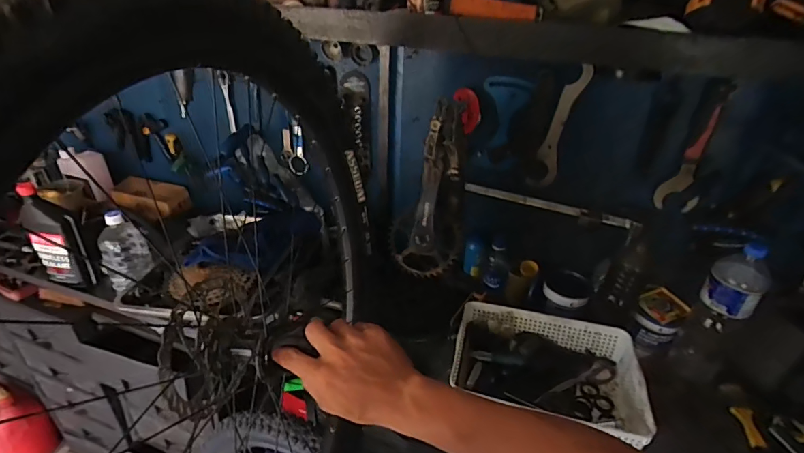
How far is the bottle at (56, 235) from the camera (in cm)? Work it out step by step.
Opposite edges: (27, 182), (81, 287)
Real span ≈ 27.2 cm
Apparent span = √((81 - 27)² + (287 - 182)²) = 118 px
Focal length ≈ 430 px
Distance from the camera = focal length · real span / apparent span = 430 · 27.2 / 118 = 99.1 cm
